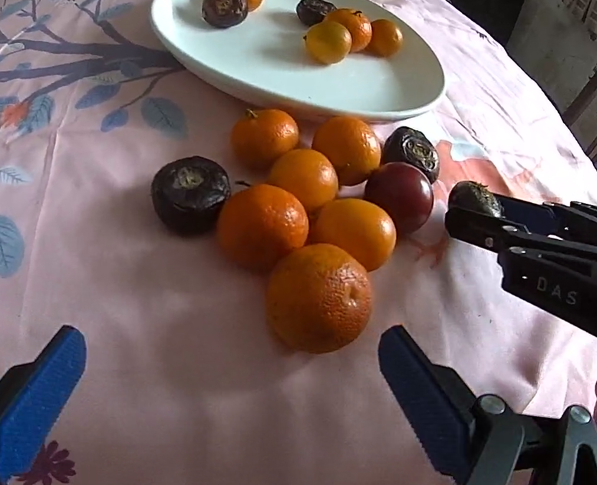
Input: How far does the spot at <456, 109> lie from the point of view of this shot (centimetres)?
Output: 30.3 centimetres
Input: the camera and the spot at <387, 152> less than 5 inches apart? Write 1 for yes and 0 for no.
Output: 0
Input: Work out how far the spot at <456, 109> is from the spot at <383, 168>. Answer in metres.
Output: 0.175 metres
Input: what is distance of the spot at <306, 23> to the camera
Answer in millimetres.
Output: 300 millimetres
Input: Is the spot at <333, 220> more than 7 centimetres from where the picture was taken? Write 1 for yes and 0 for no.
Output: 1
